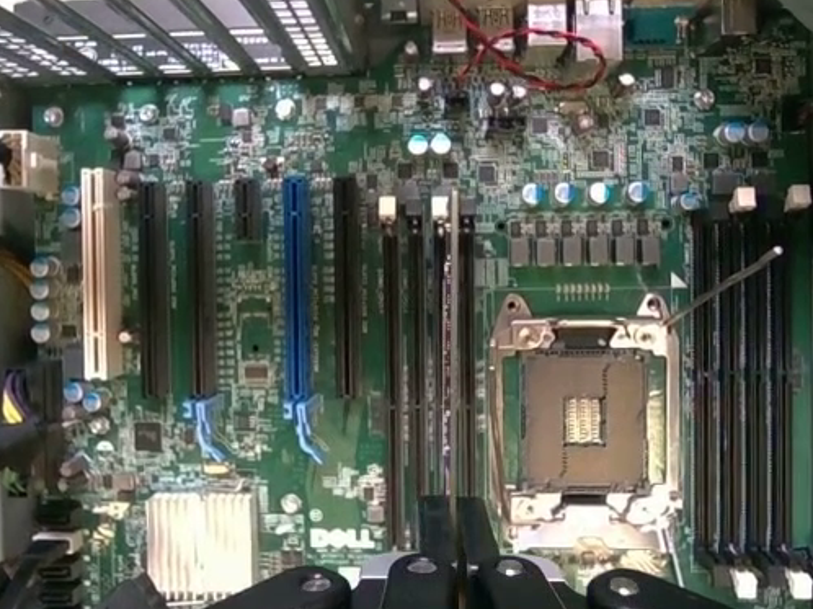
[request] The CPU socket: how wide?
Options: 13.0 cm | 7.8 cm
[reply] 7.8 cm
[request] i need the depth for the CPU socket
Options: 26.2 cm | 13.6 cm
[reply] 26.2 cm
[request] Depth estimate for the finned heat sink, please.
Options: 26.4 cm | 38.3 cm
[reply] 26.4 cm
